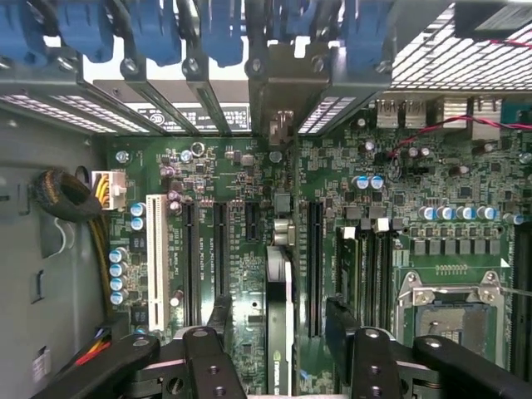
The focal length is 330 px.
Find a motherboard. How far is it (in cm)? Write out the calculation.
Position in the image: (403, 233)
Edges: (111, 260), (514, 252)
Size in the image = √((514 - 111)² + (260 - 252)²) = 403 px
Real size ≈ 27.2 cm
Distance = focal length × real size / size in the image = 330 × 27.2 / 403 = 22.3 cm
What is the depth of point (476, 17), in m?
0.082
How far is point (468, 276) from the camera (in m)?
0.223
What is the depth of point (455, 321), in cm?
22.3
